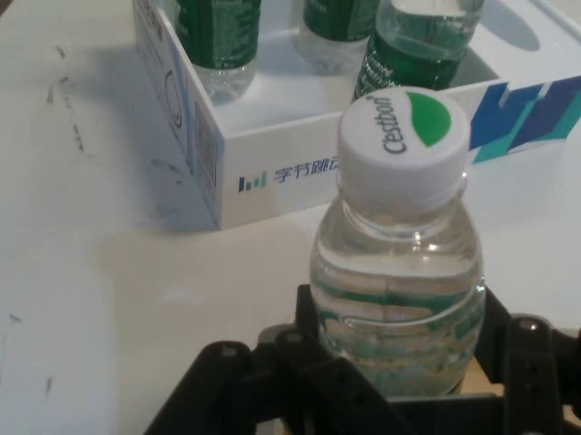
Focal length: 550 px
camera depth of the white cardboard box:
0.309 m
